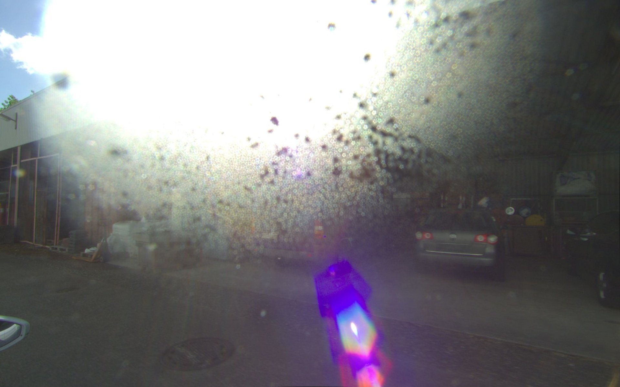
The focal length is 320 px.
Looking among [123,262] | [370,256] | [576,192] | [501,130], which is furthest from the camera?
[501,130]

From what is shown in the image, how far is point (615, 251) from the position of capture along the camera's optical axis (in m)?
4.58

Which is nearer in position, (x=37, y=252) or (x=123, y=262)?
(x=123, y=262)

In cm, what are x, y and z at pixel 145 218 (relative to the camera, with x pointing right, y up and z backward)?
(-520, -58, -997)

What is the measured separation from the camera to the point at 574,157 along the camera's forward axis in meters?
14.5

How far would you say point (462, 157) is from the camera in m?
16.9

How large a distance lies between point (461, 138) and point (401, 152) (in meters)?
3.29

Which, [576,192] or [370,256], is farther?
[576,192]

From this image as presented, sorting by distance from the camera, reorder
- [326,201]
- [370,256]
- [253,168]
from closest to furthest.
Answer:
[326,201] → [370,256] → [253,168]

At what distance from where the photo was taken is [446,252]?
20.5 ft

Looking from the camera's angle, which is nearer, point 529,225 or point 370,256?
point 370,256

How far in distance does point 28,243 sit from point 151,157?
11.1 meters

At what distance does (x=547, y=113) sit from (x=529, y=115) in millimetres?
488

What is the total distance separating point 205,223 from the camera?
29.1 feet

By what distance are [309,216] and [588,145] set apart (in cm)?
1417

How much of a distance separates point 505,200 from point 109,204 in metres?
16.1

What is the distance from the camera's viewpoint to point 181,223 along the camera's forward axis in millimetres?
9067

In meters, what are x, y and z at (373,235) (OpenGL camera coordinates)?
(1.70, -0.94, -8.58)

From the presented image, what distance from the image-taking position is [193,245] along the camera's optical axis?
26.4 feet

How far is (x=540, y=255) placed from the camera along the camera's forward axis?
9727 millimetres

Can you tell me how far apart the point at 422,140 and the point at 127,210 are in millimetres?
12168

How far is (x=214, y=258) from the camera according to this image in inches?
359

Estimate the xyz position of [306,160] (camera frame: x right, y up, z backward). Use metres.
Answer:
(-0.25, 2.31, -19.32)
